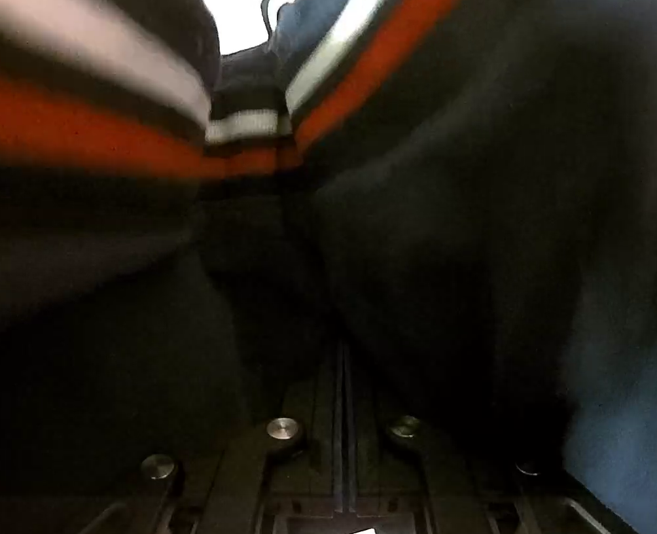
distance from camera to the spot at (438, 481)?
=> 66 millimetres
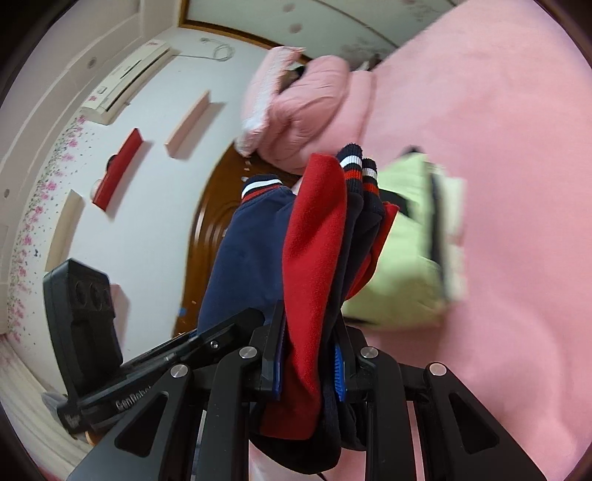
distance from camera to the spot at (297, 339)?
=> 81 millimetres
